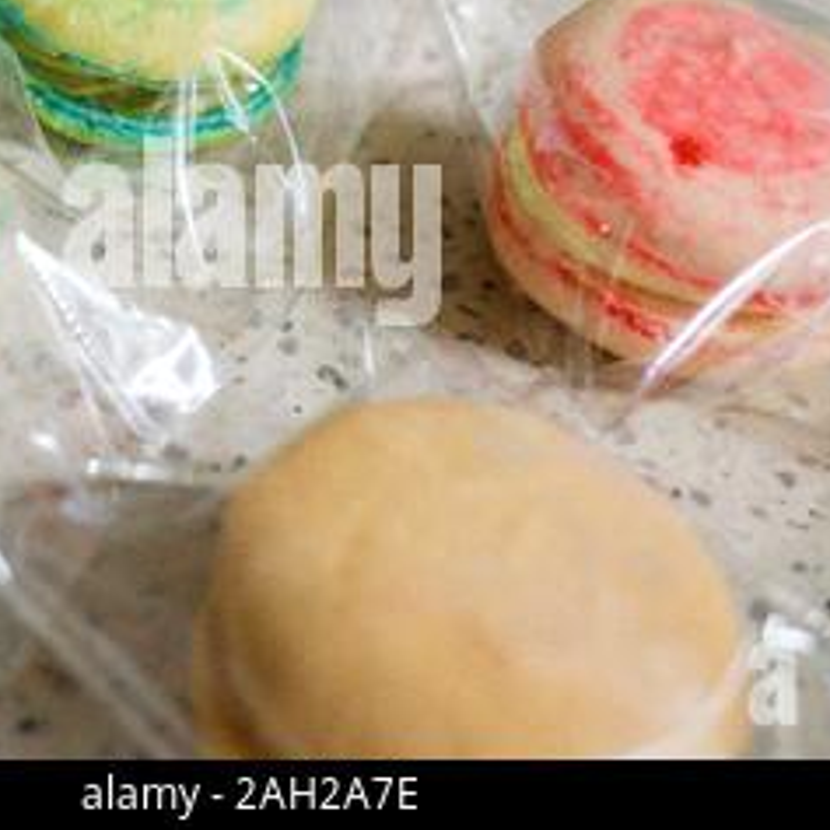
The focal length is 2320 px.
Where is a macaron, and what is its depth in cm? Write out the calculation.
Location: (460, 604)
Edges: (215, 583), (740, 625)
Size in pixels = √((740 - 215)² + (625 - 583)²) = 527 px
Physical size ≈ 5.0 cm
Distance from the camera = focal length · physical size / size in pixels = 2320 · 5.0 / 527 = 22.0 cm
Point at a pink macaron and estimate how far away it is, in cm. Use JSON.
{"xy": [702, 183], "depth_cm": 25.7}
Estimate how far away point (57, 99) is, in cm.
28.3
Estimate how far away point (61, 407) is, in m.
0.26
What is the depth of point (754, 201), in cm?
25.7
